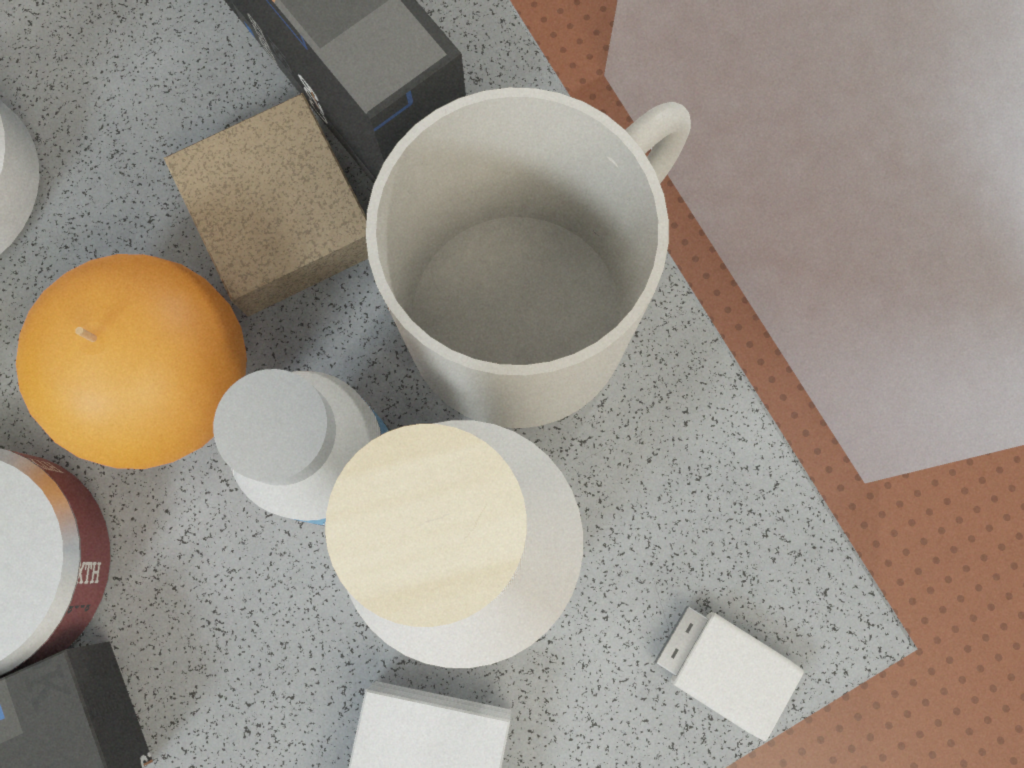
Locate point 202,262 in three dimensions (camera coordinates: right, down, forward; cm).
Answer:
(-12.7, -5.0, 39.1)

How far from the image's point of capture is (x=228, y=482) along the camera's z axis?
0.373 metres

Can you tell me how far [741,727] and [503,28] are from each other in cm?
29.9

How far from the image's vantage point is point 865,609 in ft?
1.192

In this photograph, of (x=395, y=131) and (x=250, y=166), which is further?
(x=250, y=166)

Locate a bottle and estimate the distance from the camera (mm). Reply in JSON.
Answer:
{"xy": [292, 438], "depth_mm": 250}

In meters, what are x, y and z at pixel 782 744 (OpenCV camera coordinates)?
(0.287, 0.383, 1.008)

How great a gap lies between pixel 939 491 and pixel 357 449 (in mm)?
945

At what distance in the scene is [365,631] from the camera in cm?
36.2

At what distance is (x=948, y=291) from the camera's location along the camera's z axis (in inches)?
28.22

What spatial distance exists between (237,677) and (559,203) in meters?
0.218

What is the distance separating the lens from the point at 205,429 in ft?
1.101

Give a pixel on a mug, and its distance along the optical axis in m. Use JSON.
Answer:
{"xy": [522, 247], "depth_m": 0.387}

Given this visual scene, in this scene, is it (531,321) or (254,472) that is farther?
(531,321)

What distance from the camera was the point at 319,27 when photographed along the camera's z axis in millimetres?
311

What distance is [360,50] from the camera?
309 millimetres

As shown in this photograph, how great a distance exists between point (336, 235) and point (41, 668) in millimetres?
185

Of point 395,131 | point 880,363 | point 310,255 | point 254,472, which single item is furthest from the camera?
point 880,363

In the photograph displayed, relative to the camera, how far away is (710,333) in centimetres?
38.4
